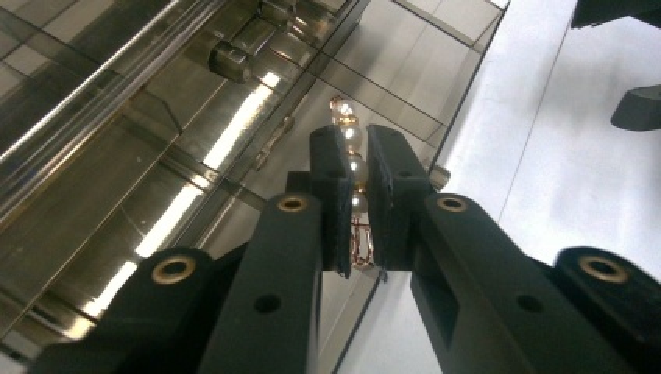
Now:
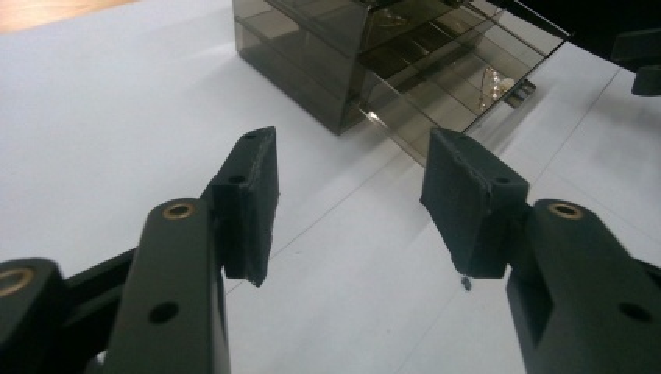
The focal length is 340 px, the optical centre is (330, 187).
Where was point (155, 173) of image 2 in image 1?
out of view
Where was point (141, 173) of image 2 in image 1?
out of view
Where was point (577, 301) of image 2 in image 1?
on the gripper
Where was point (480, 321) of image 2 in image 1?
out of view
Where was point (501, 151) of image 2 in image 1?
hidden
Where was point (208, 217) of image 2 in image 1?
on the gripper
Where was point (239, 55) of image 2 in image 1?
out of view
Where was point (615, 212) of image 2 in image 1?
hidden
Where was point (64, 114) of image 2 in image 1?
out of view
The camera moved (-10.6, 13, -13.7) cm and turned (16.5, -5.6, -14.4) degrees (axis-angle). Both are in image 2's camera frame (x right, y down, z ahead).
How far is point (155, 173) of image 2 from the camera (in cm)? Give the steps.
Same point in image 1: out of view, so can't triangulate
Depth by eye ≈ 22.4 cm
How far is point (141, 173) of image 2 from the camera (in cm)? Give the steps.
Same point in image 1: out of view, so can't triangulate
Depth by eye ≈ 22.3 cm
